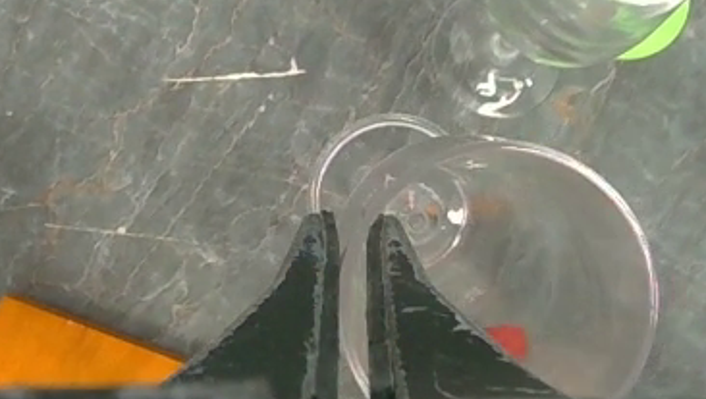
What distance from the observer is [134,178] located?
0.41 m

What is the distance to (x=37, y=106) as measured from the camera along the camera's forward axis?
40.6 centimetres

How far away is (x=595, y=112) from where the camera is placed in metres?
0.42

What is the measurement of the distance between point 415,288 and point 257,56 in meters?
0.32

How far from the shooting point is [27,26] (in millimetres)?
409

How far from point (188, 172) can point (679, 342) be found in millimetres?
258

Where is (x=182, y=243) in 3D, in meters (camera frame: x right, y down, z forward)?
(-0.082, 0.021, 0.406)

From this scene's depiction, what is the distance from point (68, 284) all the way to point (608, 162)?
27.2cm

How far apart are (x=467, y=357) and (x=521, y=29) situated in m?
0.22

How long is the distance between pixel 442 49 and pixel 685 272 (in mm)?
167

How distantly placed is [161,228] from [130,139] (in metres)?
0.05

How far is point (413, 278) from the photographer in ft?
0.37

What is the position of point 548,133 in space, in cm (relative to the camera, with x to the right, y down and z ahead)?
(10.0, -3.4, 42.1)

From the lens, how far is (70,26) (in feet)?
1.34

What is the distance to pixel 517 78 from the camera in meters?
0.42

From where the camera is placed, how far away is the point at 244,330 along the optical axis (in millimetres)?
95

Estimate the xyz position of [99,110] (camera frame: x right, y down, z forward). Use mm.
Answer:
(-124, -44, 408)

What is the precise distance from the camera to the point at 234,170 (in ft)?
1.35
